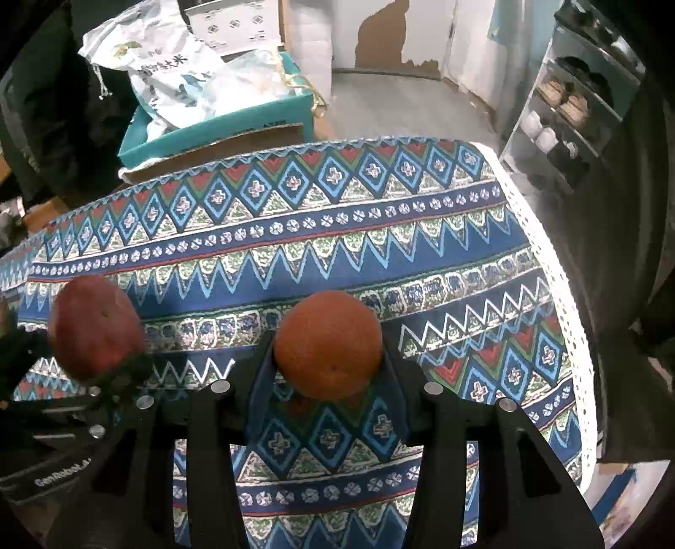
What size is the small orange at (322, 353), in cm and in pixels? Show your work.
Real size ≈ 4.4 cm
Opposite edges: (291, 385), (368, 308)
Size in pixels = √((368 − 291)² + (385 − 308)²) = 109 px
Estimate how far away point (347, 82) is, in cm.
112.7
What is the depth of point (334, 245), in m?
0.21
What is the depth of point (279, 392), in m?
0.16
